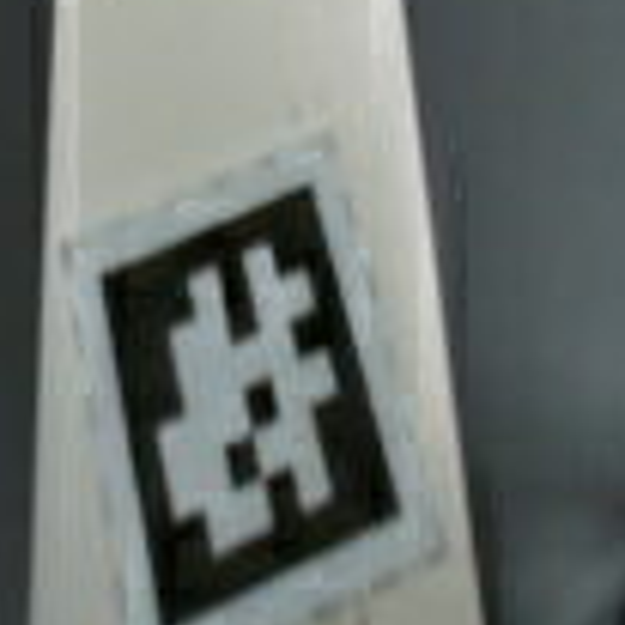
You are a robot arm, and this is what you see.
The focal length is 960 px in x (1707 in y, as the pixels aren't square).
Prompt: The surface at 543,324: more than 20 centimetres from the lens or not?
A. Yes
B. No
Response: A. Yes

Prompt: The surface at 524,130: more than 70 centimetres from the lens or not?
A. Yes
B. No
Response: B. No

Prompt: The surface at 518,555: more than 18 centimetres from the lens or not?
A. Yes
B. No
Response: A. Yes

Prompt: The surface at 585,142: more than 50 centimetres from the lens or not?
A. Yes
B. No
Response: B. No

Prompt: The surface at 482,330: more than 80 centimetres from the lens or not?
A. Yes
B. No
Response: B. No

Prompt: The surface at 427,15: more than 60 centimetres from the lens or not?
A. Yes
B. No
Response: B. No

